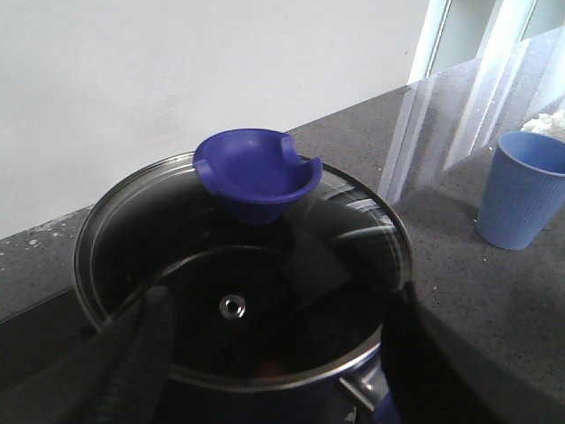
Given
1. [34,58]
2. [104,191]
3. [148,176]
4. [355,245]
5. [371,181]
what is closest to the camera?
[355,245]

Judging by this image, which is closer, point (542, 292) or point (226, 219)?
point (226, 219)

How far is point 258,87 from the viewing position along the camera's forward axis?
541mm

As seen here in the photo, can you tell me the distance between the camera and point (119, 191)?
10.14 inches

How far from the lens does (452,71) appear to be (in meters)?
0.83

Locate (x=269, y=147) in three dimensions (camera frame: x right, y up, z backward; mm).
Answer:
(-7, 34, -229)

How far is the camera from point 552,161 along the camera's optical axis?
43.8 centimetres

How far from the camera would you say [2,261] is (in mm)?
401

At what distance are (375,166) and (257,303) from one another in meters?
0.39

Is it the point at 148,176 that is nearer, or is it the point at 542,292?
the point at 148,176

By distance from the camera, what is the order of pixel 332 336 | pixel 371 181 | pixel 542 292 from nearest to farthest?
pixel 332 336 → pixel 542 292 → pixel 371 181

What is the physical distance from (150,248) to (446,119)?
572mm

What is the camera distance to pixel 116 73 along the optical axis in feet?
1.35

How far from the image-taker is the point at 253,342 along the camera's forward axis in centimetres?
19.4

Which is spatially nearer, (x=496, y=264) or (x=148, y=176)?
(x=148, y=176)

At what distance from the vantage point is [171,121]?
0.48 meters

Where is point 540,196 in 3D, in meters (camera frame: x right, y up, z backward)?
(0.242, 0.014, -0.413)

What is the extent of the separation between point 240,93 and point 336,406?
403mm

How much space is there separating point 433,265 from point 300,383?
0.932 ft

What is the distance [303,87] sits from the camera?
59.8 cm

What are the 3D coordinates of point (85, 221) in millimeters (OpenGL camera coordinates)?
(-105, -5, -234)

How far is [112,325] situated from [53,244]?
0.38m

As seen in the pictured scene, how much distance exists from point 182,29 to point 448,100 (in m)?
0.48
